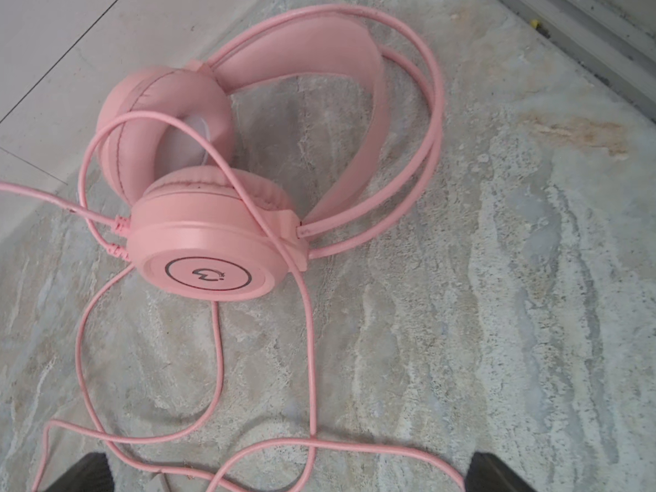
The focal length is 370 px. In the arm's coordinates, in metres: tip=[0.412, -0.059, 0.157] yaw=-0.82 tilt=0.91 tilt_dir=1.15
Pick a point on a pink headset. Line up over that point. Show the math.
Pink headset: pixel (199, 226)
Where the gripper would land: (390, 436)
Error right in the picture ≈ -0.066 m
Error up in the picture ≈ 0.095 m
Picture right, in the arm's axes = (cos(yaw), sin(yaw)) = (cos(-0.82), sin(-0.82)) = (0.682, -0.731)
Picture up, in the arm's axes = (-sin(yaw), cos(yaw)) = (0.731, 0.682)
Move = error right × picture right + error up × picture up = -0.066 × (0.682, -0.731) + 0.095 × (0.731, 0.682) = (0.024, 0.113) m
Target = tip + move = (0.412, -0.059) + (0.024, 0.113) = (0.436, 0.054) m
Length of the move = √(0.024² + 0.113²) = 0.116 m
Lined up already (within 0.02 m)? 0.116 ≥ 0.02, so no
